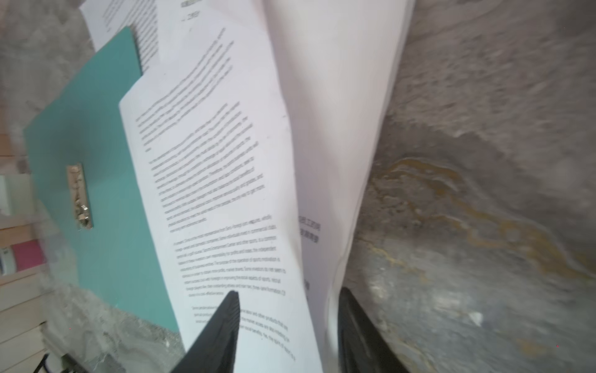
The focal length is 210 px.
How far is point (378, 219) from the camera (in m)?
0.122
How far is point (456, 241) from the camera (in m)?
0.105
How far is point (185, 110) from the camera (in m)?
0.179
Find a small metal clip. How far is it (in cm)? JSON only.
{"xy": [79, 196], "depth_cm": 33.1}
